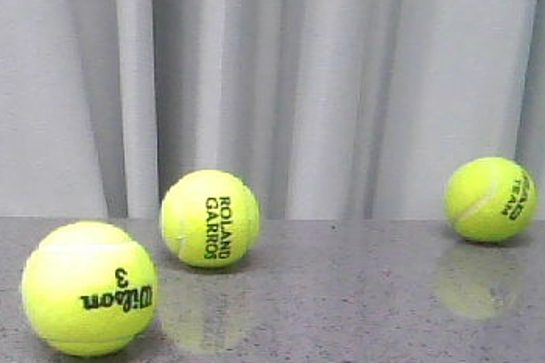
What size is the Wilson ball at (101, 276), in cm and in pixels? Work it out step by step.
True size ≈ 6.5 cm
Edge pixels: (41, 336), (136, 242)
Apparent size = √((136 − 41)² + (336 − 242)²) = 134 px
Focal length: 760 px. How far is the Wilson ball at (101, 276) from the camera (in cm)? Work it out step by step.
Distance from the camera = focal length × true size / apparent size = 760 × 6.5 / 134 = 36.9 cm
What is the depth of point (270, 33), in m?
0.614
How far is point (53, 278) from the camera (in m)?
0.357
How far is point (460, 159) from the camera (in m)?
0.655
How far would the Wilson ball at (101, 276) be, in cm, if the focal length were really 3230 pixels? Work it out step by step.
Distance from the camera = focal length × true size / apparent size = 3230 × 6.5 / 134 = 156.7 cm
